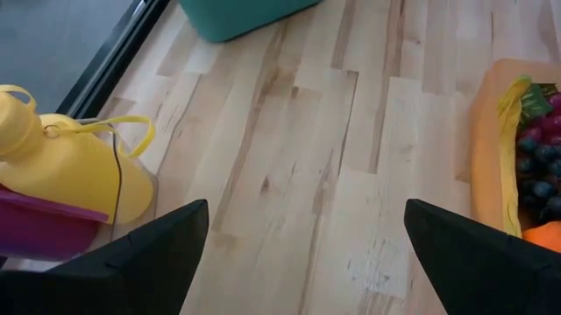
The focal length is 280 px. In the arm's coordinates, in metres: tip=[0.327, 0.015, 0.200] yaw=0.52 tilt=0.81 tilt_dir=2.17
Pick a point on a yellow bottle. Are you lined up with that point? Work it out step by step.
Yellow bottle: at (59, 169)
Spot straight below the gripper: (309, 266)
Offset right in the picture ≈ -0.195 m
Offset up in the picture ≈ 0.060 m
Picture right, in the arm's axes = (cos(yaw), sin(yaw)) = (cos(0.52), sin(0.52)) = (0.868, 0.497)
Picture up, in the arm's axes = (-sin(yaw), cos(yaw)) = (-0.497, 0.868)
Move = offset right × picture right + offset up × picture up = -0.195 × (0.868, 0.497) + 0.060 × (-0.497, 0.868) = (-0.199, -0.045) m
New position = tip + move = (0.327, 0.015) + (-0.199, -0.045) = (0.128, -0.030) m
Distance to move = √((-0.199)² + (-0.045)²) = 0.204 m
Lined up (within 0.02 m)? 0.204 ≥ 0.02, so no
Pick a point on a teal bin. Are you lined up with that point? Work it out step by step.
Teal bin: at (223, 18)
Spot straight below the gripper: (309, 266)
Offset right in the picture ≈ -0.111 m
Offset up in the picture ≈ 0.335 m
Picture right, in the arm's axes = (cos(yaw), sin(yaw)) = (cos(0.52), sin(0.52)) = (0.868, 0.497)
Picture up, in the arm's axes = (-sin(yaw), cos(yaw)) = (-0.497, 0.868)
Move = offset right × picture right + offset up × picture up = -0.111 × (0.868, 0.497) + 0.335 × (-0.497, 0.868) = (-0.263, 0.236) m
New position = tip + move = (0.327, 0.015) + (-0.263, 0.236) = (0.064, 0.251) m
Distance to move = √((-0.263)² + 0.236²) = 0.353 m
Lined up (within 0.02 m)? 0.353 ≥ 0.02, so no
